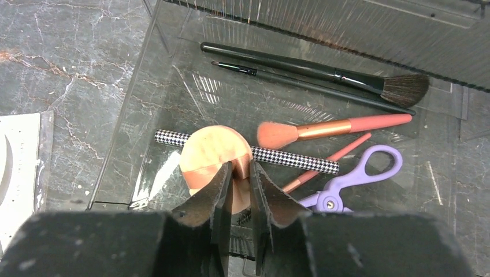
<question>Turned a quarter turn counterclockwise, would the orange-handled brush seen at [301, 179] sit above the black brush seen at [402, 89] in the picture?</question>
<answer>no</answer>
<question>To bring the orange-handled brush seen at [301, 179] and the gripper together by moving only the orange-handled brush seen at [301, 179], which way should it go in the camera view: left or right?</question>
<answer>left</answer>
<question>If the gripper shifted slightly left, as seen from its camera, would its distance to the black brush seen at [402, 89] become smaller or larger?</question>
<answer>larger</answer>
